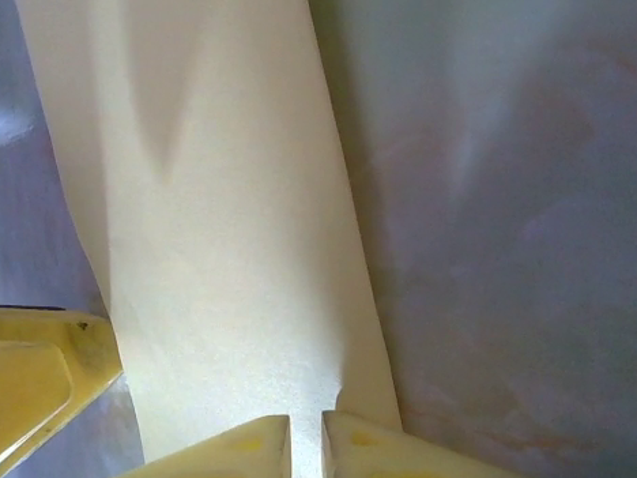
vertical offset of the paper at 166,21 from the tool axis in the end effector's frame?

0.065 m up.

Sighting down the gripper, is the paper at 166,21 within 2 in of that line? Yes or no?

No.

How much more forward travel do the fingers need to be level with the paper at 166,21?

0.055 m.

